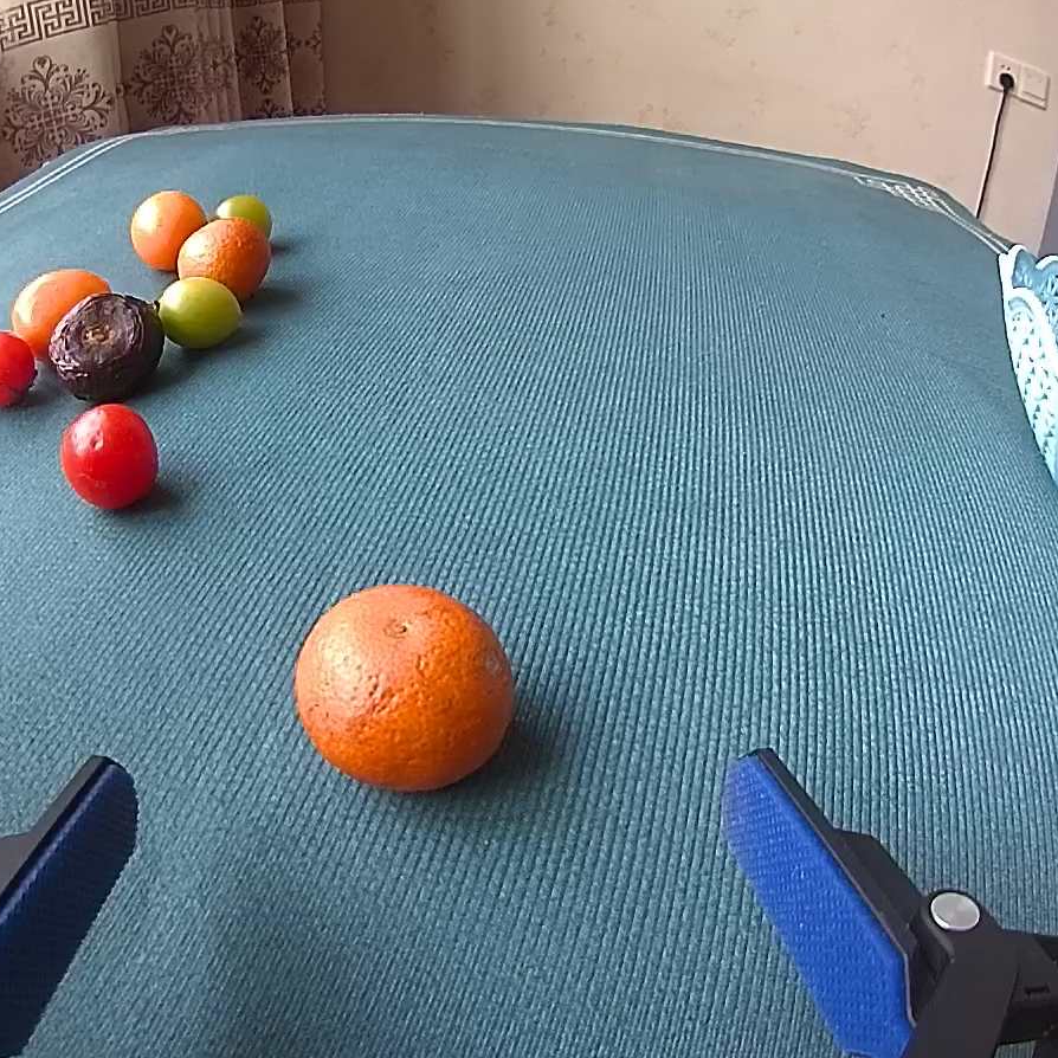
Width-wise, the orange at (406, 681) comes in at 4 cm.
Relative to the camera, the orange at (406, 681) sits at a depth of 12 cm.
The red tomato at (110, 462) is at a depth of 18 cm.
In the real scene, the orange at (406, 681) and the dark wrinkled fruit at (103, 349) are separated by 18 cm, point to point.
